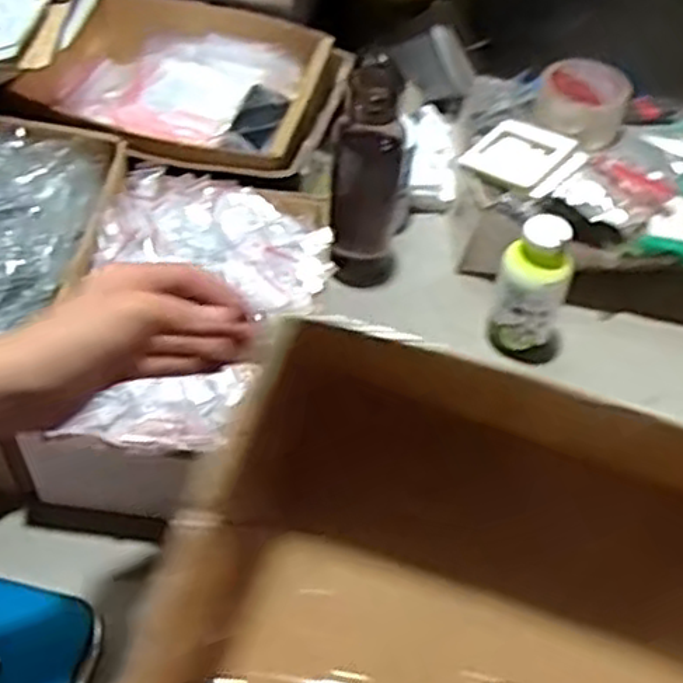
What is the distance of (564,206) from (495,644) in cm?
52.1

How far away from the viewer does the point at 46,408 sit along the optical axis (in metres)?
0.47

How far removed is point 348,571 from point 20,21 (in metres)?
0.61

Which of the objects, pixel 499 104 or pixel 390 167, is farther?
pixel 499 104

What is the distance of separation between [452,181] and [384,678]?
25.13 inches

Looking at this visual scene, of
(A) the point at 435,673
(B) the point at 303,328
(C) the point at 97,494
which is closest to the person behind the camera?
(B) the point at 303,328

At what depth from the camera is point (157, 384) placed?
663 mm

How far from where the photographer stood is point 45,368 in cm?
45.0

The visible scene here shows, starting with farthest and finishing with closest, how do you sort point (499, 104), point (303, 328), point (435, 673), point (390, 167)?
point (499, 104) → point (390, 167) → point (435, 673) → point (303, 328)

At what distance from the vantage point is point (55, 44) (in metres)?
0.79

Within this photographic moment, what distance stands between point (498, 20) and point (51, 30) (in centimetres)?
53.2

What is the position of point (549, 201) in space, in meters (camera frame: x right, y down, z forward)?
(0.192, -0.130, 0.828)

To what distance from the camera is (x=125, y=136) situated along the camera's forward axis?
2.621 ft

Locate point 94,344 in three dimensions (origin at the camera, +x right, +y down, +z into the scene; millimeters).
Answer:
(-123, 1, 458)

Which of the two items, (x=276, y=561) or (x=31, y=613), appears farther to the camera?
(x=31, y=613)

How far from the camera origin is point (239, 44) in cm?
95.6

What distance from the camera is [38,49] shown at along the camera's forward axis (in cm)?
76.3

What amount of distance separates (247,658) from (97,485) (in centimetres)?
34.5

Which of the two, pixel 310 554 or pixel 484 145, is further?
pixel 484 145

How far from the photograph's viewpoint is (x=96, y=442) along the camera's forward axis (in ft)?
2.10

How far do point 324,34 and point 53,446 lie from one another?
0.50 meters

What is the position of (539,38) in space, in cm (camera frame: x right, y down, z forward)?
(23.8, -36.4, 105.6)

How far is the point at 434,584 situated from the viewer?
0.41 m
